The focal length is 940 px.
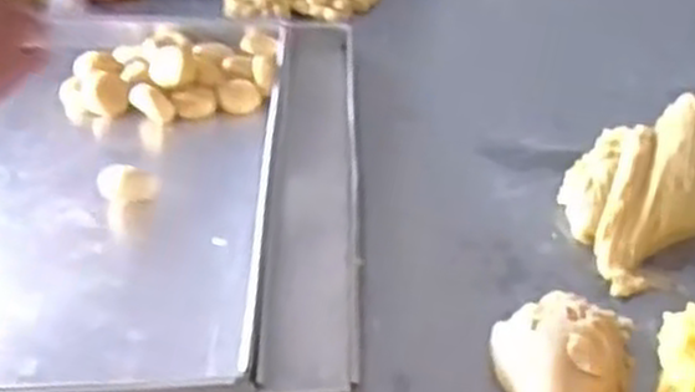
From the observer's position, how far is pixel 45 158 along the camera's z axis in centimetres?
90.7

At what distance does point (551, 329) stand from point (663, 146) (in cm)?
23.2

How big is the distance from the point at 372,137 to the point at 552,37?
10.88 inches

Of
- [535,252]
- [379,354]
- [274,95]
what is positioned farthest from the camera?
[274,95]

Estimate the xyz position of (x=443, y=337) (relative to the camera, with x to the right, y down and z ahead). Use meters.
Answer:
(0.073, 0.109, 0.717)

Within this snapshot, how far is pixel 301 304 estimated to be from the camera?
0.794m

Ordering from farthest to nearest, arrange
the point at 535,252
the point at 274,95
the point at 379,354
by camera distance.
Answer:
1. the point at 274,95
2. the point at 535,252
3. the point at 379,354

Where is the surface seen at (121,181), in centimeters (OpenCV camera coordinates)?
(-17.7, -1.1, 80.0)

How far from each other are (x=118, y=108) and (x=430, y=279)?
342 millimetres

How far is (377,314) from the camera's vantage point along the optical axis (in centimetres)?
74.4

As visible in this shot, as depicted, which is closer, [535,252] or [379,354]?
[379,354]

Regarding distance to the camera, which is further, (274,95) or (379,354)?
(274,95)

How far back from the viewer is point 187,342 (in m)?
0.682

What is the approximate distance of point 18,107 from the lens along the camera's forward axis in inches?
37.73

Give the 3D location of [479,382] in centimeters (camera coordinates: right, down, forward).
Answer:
(9.5, 13.6, 67.5)

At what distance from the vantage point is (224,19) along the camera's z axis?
1.070 meters

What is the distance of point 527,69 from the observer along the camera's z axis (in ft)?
3.331

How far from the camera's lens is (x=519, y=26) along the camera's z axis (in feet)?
3.475

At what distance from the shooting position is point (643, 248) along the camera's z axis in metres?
0.743

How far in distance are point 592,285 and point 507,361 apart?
127mm

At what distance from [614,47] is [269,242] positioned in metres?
0.479

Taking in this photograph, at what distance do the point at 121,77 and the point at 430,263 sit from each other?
1.154 ft
